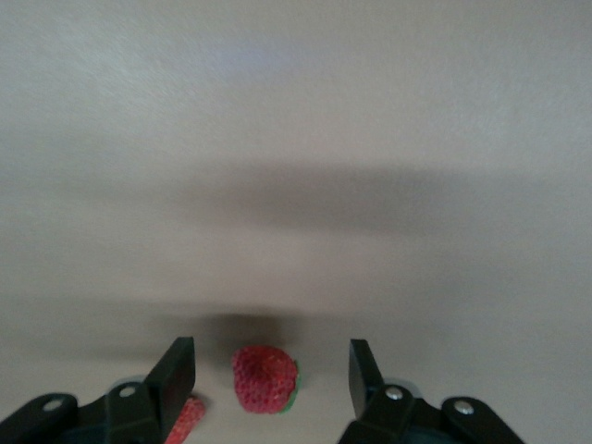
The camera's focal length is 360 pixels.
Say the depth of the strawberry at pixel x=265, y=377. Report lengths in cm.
About 16.8 centimetres.
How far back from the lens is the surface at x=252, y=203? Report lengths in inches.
About 6.7 inches.
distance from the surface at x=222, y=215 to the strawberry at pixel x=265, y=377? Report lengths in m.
About 0.079 metres.
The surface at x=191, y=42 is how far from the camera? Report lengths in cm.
About 15.0 centimetres.
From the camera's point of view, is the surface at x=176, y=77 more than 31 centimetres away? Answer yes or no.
No.
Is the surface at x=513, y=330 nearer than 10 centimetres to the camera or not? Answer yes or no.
No.
